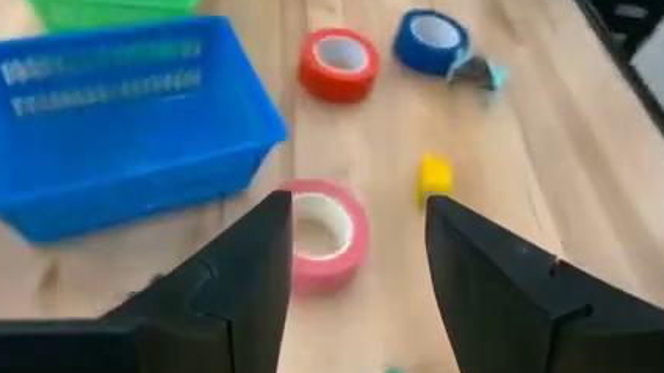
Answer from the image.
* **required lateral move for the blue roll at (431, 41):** right
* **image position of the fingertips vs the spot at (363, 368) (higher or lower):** higher
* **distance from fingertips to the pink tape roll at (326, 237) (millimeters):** 200
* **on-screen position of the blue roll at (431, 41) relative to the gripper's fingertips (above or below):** above
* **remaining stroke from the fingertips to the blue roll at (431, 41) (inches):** 13
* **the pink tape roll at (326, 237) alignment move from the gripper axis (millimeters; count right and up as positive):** -4, -110
